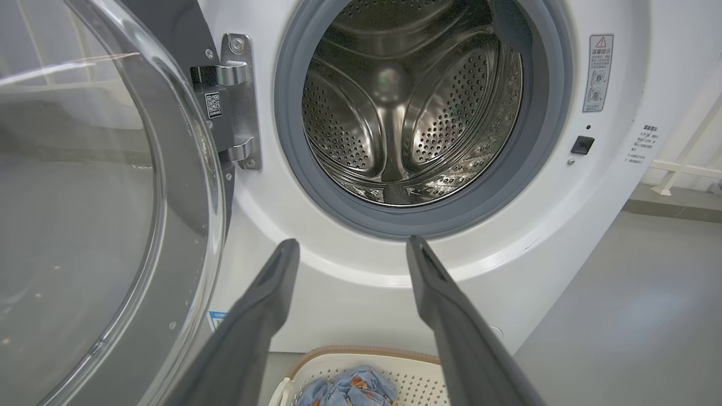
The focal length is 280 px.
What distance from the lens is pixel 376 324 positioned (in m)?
0.457

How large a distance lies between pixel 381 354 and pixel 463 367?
394mm

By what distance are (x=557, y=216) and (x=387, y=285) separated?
243 mm

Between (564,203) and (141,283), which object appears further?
(564,203)

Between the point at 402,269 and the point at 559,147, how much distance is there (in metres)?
0.252

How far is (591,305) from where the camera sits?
694 millimetres

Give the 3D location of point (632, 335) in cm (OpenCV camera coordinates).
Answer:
(64.2, 32.7, 62.6)

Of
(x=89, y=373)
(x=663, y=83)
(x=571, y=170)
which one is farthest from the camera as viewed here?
(x=571, y=170)

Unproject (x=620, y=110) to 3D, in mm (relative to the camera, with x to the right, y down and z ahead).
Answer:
(281, -92, 290)

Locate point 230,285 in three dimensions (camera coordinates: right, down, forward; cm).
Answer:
(-18.0, 12.6, 39.8)

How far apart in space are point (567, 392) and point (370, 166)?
583 mm

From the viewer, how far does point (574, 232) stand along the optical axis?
0.364 meters

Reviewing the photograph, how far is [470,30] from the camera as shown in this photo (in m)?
0.495

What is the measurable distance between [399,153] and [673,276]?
954 millimetres

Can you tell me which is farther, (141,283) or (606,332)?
(606,332)

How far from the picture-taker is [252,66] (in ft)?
0.851

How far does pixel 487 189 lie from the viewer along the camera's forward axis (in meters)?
0.367

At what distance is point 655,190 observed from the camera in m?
1.128

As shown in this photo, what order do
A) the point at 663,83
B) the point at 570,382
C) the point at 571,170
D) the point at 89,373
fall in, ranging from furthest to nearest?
the point at 570,382 > the point at 571,170 > the point at 663,83 > the point at 89,373

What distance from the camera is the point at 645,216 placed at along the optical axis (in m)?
1.118

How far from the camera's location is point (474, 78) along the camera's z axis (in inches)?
21.28

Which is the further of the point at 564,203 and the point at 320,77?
the point at 320,77

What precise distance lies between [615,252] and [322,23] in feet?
3.755
